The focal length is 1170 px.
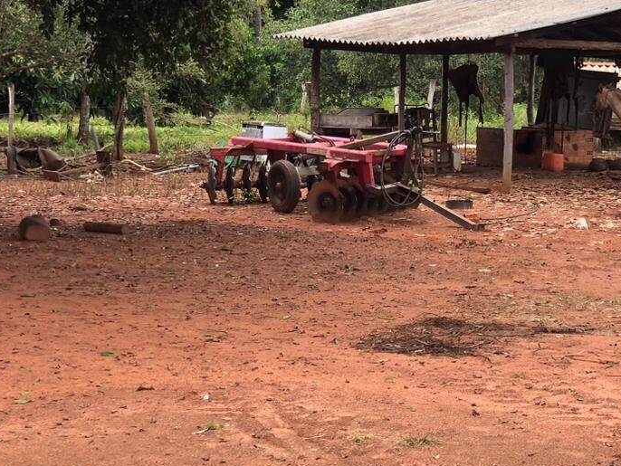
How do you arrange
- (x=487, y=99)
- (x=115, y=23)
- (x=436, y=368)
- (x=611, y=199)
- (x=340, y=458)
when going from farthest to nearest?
1. (x=487, y=99)
2. (x=611, y=199)
3. (x=115, y=23)
4. (x=436, y=368)
5. (x=340, y=458)

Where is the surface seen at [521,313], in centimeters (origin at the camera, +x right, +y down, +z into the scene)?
(174, 66, 957)

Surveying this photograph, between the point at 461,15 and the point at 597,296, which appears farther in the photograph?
the point at 461,15

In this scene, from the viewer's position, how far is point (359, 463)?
5815 mm

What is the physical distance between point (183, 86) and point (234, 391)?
74.9ft

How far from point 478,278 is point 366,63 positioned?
19.6 meters

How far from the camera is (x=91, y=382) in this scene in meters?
7.41

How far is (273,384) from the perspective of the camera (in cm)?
727

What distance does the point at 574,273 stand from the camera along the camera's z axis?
11.6 metres

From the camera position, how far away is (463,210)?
16.6 m

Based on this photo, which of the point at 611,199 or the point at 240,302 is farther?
the point at 611,199

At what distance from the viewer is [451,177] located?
21.2m

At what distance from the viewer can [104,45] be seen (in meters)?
14.6

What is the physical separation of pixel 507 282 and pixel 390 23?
43.2 ft

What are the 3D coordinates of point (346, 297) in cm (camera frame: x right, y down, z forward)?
(32, 57, 1042)

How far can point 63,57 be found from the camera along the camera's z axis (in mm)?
21540

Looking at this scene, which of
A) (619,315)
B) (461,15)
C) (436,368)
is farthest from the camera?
(461,15)

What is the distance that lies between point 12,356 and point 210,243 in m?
5.64

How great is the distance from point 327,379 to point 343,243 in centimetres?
642

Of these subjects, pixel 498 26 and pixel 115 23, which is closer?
pixel 115 23

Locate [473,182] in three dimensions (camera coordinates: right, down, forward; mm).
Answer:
(2855, -885, 20339)

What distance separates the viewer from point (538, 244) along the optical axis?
13.7 metres

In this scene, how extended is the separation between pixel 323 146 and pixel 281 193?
90 cm
